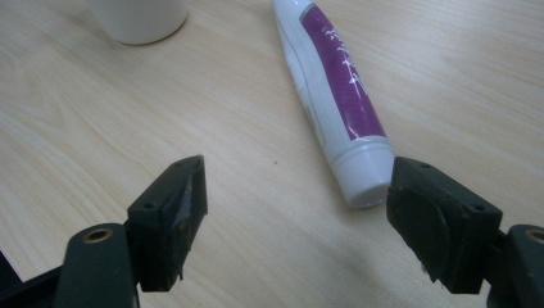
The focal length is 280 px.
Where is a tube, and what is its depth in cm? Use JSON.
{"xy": [350, 132], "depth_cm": 12.5}
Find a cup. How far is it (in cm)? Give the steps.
Pixel: (139, 22)
Opposite edges: (99, 22), (182, 22)
Span in pixels = 182 - 99 = 83 px
True span ~ 6.1 cm
Distance = focal length * true span / span in pixels = 280 * 6.1 / 83 = 20.6 cm
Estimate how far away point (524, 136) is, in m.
0.151
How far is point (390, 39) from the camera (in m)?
0.202
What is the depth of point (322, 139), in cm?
13.6
